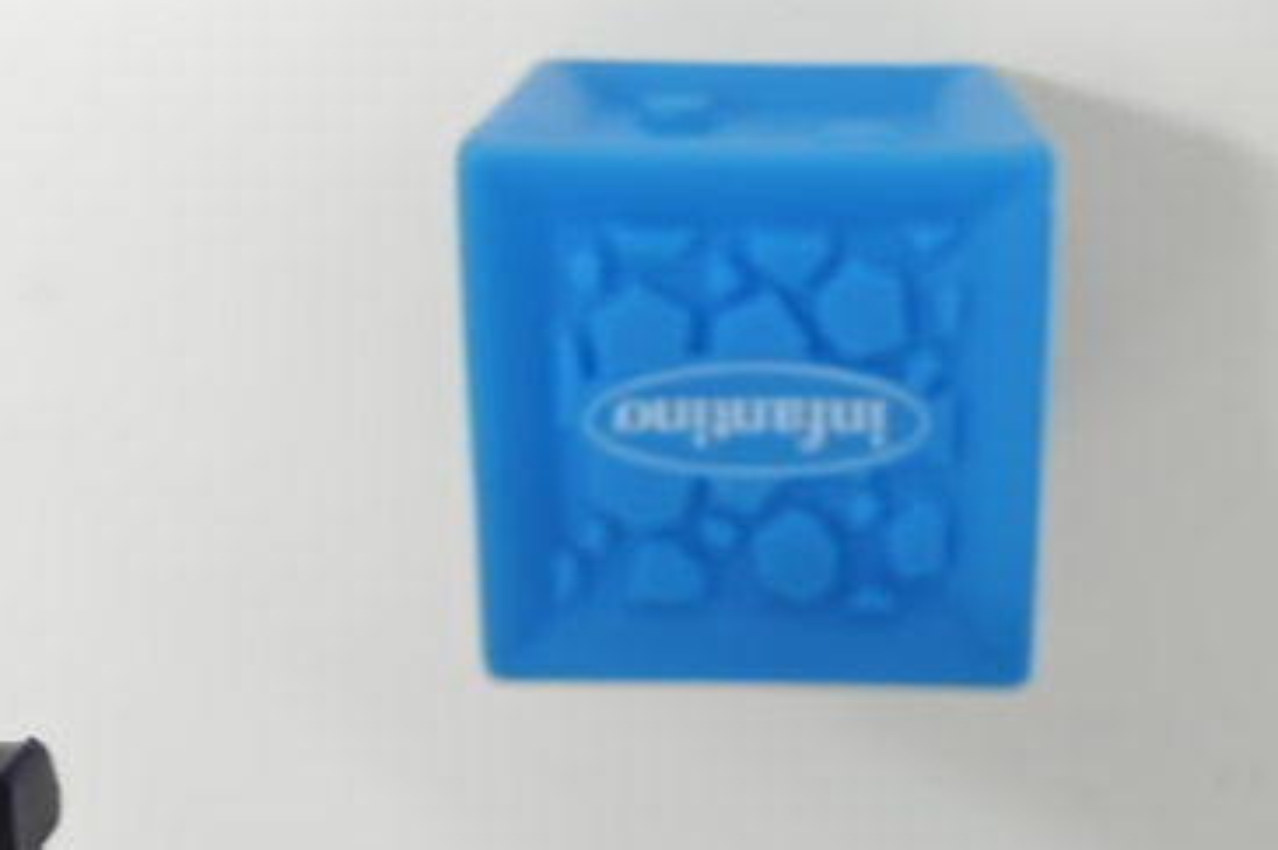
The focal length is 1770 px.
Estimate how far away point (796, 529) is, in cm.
17.1
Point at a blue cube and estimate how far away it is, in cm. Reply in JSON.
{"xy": [754, 285], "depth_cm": 16.5}
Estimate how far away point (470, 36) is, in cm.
20.7
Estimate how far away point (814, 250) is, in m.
0.164
